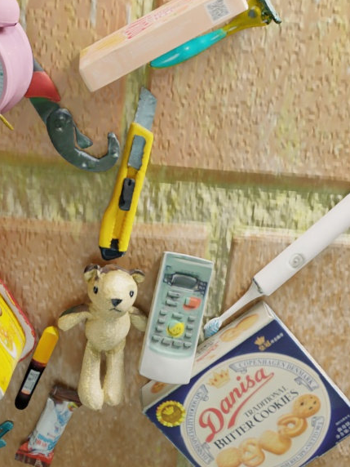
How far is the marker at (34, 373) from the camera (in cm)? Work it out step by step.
Edge pixels: (54, 326), (18, 409)
Physical size across the view ≈ 9.9 cm
Size in the image = √((54 - 18)² + (409 - 326)²) = 90 px
Focal length ≈ 750 px
Depth = focal length × physical size / size in the image = 750 × 9.9 / 90 = 82.5 cm
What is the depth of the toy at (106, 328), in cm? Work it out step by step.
Edge pixels: (126, 269), (81, 405)
Physical size across the view ≈ 15.1 cm
Size in the image = √((126 - 81)² + (405 - 269)²) = 143 px
Depth = focal length × physical size / size in the image = 750 × 15.1 / 143 = 79.2 cm
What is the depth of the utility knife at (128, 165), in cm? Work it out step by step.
Edge pixels: (149, 90), (108, 260)
Physical size across the view ≈ 17.8 cm
Size in the image = √((149 - 108)² + (260 - 90)²) = 175 px
Depth = focal length × physical size / size in the image = 750 × 17.8 / 175 = 76.3 cm
